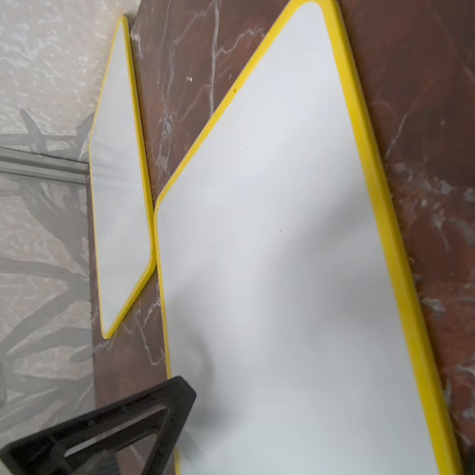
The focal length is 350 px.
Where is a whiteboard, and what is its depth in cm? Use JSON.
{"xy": [120, 179], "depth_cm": 38.7}
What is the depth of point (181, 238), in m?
0.253
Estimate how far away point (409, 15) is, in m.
0.116
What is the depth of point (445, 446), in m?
0.100
